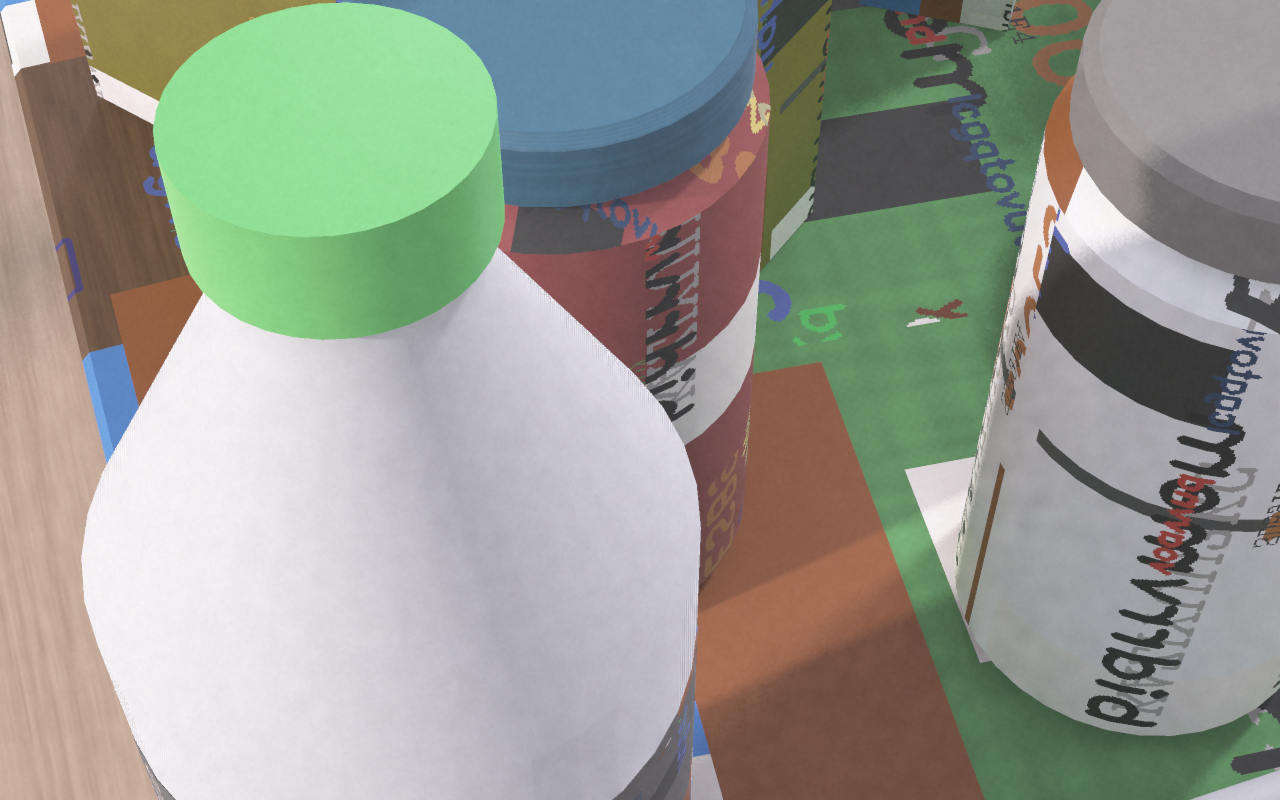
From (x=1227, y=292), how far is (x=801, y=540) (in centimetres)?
13.4

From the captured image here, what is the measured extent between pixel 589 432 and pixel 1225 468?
132 millimetres

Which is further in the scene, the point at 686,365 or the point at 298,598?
the point at 686,365

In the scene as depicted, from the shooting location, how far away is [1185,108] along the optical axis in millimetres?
272

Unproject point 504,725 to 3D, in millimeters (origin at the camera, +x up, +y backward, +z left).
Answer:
(-33, -200, 14)

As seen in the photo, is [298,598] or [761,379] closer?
[298,598]

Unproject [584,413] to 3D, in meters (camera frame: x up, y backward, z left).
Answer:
(-0.001, -0.202, 0.006)

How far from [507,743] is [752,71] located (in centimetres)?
13.3

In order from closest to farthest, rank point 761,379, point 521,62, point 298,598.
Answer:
point 298,598 → point 521,62 → point 761,379

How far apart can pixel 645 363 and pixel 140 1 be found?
18.0 cm

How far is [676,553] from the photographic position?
0.214 meters

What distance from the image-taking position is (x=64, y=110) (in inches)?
18.50

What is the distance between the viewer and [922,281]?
434mm

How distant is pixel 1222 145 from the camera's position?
0.267m

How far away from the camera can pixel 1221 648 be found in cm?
33.5

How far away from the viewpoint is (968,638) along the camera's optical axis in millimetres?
377

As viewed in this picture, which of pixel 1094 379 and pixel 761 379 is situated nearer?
pixel 1094 379

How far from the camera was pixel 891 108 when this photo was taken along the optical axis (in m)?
0.470

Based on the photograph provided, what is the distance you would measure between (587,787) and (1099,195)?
4.80 inches

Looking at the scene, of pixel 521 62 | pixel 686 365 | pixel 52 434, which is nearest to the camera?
pixel 521 62

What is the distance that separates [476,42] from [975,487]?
0.413 feet

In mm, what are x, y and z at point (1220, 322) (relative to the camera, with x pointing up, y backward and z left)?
(11, -274, -80)

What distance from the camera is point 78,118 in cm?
46.8
